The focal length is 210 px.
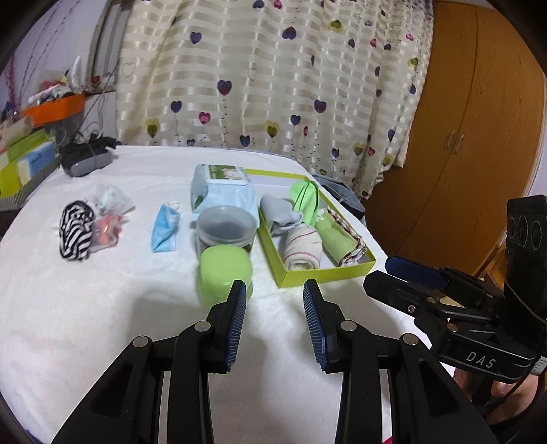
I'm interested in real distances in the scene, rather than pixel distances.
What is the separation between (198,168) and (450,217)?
99.0cm

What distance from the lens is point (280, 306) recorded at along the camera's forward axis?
0.760 ft

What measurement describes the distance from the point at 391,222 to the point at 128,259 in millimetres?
1157

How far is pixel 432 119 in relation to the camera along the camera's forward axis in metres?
0.693

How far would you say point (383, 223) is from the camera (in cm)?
107.7

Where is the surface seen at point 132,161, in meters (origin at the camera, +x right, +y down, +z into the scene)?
(-0.363, -0.182, 0.434)

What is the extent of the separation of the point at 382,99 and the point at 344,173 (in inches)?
17.91

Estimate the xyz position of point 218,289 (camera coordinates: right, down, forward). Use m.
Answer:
(-0.048, 0.051, 0.174)

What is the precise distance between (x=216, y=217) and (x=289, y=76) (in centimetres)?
72.2

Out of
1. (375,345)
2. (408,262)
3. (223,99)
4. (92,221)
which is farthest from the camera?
(223,99)

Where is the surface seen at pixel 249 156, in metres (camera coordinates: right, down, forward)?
(-0.072, -0.227, 0.603)

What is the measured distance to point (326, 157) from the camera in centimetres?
96.5

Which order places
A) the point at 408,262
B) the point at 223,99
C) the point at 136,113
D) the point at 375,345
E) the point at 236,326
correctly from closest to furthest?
1. the point at 375,345
2. the point at 236,326
3. the point at 408,262
4. the point at 136,113
5. the point at 223,99

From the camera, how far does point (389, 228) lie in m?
1.042

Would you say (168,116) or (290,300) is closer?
(290,300)

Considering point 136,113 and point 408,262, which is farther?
point 136,113

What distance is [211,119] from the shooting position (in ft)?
2.288

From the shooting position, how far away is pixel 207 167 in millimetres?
335

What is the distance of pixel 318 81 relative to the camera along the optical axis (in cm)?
73.0

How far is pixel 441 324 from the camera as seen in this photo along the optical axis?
7.5cm

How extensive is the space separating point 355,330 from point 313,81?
933mm

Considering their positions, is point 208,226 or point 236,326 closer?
point 236,326

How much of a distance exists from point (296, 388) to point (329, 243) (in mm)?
210
